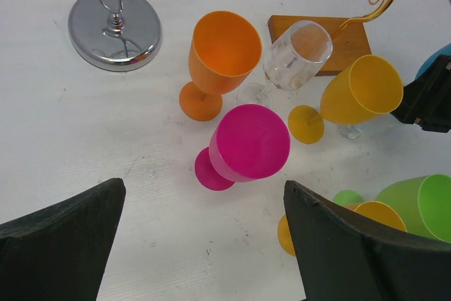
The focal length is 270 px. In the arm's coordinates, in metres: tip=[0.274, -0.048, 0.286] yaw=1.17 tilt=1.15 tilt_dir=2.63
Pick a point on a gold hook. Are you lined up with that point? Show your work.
Gold hook: at (369, 17)
Where the gripper would land if it went straight down: (166, 209)
Offset right in the image ≈ 0.291 m
Offset up in the image ≈ 0.294 m
Image right, in the arm's axes = (cos(yaw), sin(yaw)) = (cos(1.17), sin(1.17)) = (0.390, 0.921)
Image up, in the arm's axes = (-sin(yaw), cos(yaw)) = (-0.921, 0.390)
Move = offset right × image right + offset up × image up = 0.291 × (0.390, 0.921) + 0.294 × (-0.921, 0.390) = (-0.157, 0.383) m
Target = tip + move = (0.274, -0.048) + (-0.157, 0.383) = (0.117, 0.335) m
Length of the move = √((-0.157)² + 0.383²) = 0.414 m
Lined up (within 0.02 m)? 0.414 ≥ 0.02, so no
